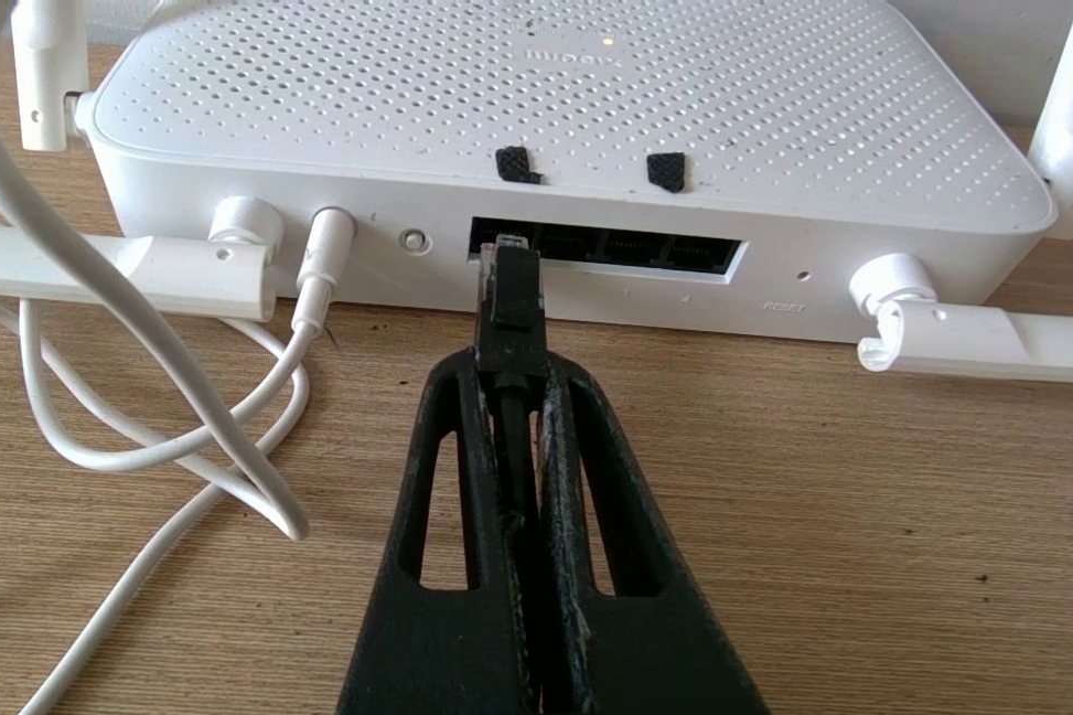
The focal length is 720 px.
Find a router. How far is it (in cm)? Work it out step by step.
Position in the image: (567, 98)
Edges: (99, 171), (1032, 171)
Apparent span = 1032 - 99 = 933 px
True span ~ 20.3 cm
Depth = focal length * true span / apparent span = 720 * 20.3 / 933 = 15.7 cm
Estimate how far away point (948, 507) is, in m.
0.15
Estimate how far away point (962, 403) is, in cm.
16.4
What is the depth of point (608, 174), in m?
0.15
